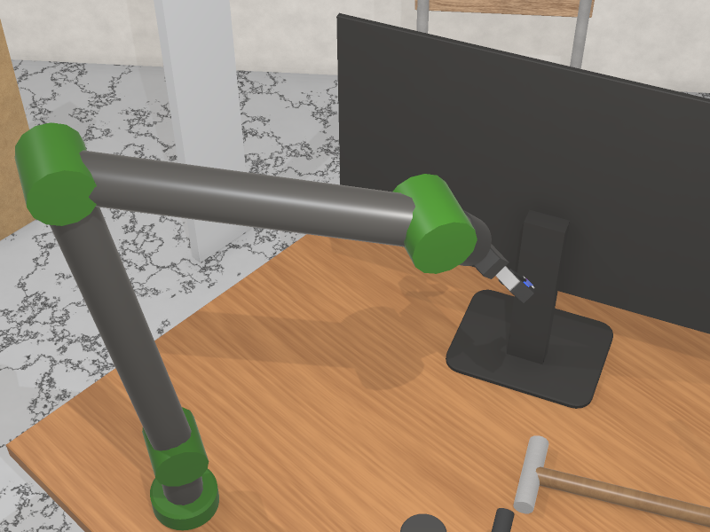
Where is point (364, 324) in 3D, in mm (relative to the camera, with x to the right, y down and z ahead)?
(14, 88, 1810)

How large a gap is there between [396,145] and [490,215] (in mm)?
158

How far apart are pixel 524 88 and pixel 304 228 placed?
42.6 cm

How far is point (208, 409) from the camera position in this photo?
170.1 centimetres

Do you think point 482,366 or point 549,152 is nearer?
point 549,152

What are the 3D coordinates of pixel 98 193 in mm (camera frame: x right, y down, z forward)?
(-242, -68, 1125)

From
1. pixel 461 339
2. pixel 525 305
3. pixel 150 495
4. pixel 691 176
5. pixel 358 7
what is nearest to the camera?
pixel 691 176

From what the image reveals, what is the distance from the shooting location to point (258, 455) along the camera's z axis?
1646 millimetres

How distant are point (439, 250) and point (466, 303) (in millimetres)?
691

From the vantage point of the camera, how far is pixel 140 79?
3765 millimetres

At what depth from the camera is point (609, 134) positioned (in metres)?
1.443

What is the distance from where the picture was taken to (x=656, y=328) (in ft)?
5.906

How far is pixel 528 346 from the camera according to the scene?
1.725 meters

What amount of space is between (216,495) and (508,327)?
1.685ft

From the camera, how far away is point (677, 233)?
1508 millimetres

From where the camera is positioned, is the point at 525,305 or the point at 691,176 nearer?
the point at 691,176

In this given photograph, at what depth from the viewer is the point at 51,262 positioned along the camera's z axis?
3210 millimetres

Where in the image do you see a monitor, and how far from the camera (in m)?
(541, 190), 1.546 m
